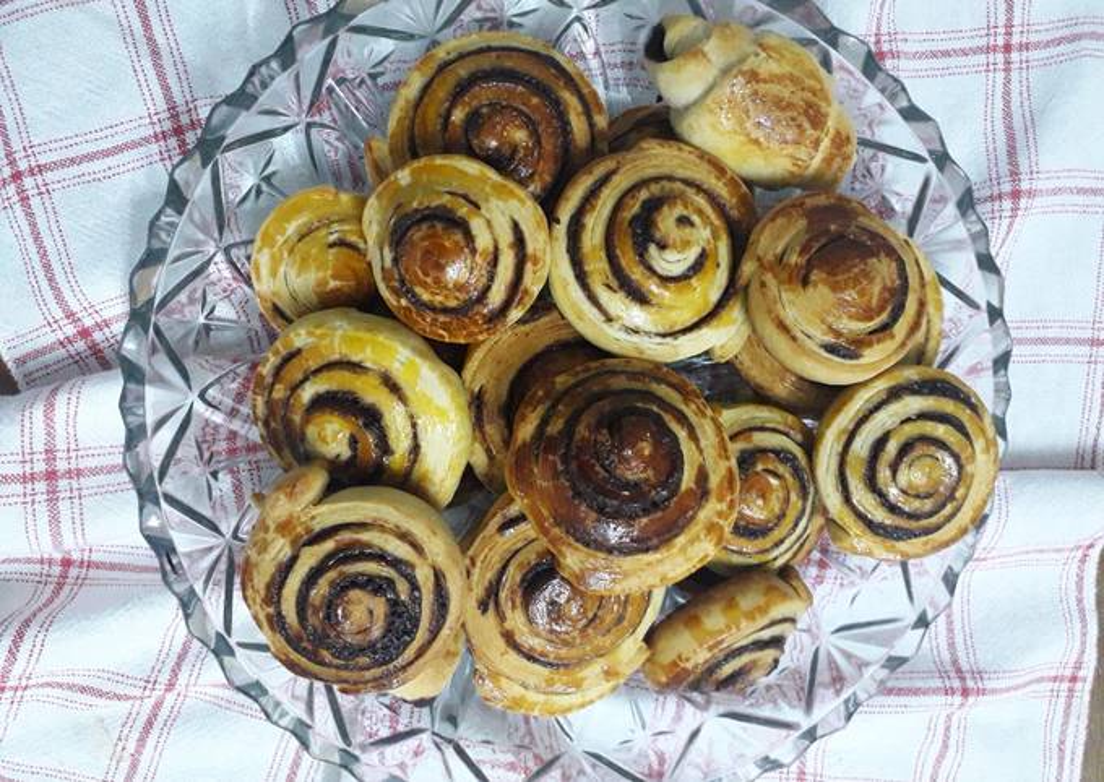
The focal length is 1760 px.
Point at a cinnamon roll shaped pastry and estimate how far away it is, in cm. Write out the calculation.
Pixel: (622, 474)
Opposite edges: (559, 375), (687, 573)
Apparent size = √((687 - 559)² + (573 - 375)²) = 236 px
Real size ≈ 7.2 cm
Depth = focal length · real size / apparent size = 1760 · 7.2 / 236 = 53.7 cm
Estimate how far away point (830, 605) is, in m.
0.63
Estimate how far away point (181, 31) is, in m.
0.66
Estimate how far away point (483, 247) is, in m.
0.53
